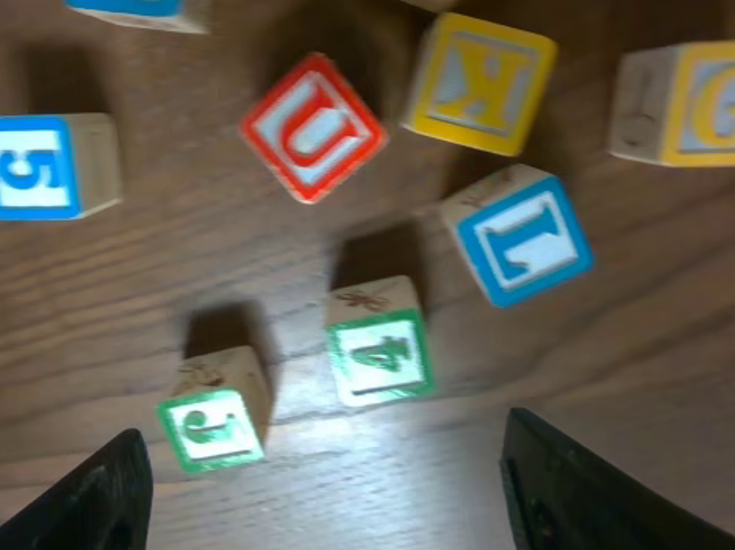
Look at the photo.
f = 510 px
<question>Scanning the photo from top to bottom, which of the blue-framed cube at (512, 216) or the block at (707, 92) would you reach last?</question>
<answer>the blue-framed cube</answer>
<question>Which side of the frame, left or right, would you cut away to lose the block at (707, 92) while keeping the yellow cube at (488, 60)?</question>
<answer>right</answer>
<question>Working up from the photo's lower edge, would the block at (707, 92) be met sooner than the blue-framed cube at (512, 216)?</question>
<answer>no</answer>
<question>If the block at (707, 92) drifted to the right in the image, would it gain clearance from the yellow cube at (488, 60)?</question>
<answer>yes</answer>
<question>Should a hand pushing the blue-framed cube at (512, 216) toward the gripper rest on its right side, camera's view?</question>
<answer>yes</answer>
